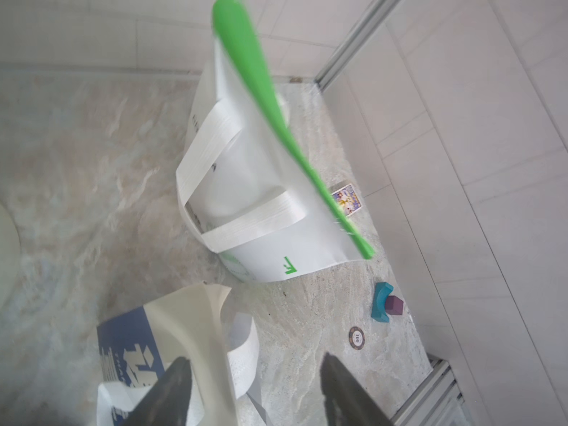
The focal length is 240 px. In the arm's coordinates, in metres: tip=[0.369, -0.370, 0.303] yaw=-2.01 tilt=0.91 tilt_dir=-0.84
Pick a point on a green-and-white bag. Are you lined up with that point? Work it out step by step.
Green-and-white bag: at (259, 209)
Spot straight below the gripper: (166, 332)
Error right in the image ≈ 0.043 m
Error up in the image ≈ 0.103 m
Image right, in the arm's axes = (cos(yaw), sin(yaw)) = (cos(-2.01), sin(-2.01)) = (-0.425, -0.905)
Image up, in the arm's axes = (-sin(yaw), cos(yaw)) = (0.905, -0.425)
Move = error right × image right + error up × image up = 0.043 × (-0.425, -0.905) + 0.103 × (0.905, -0.425) = (0.075, -0.083) m
Goal = tip + move = (0.369, -0.370) + (0.075, -0.083) = (0.444, -0.453) m
Distance to move = √(0.075² + (-0.083)²) = 0.112 m
Lined up (within 0.02 m)? 0.112 ≥ 0.02, so no
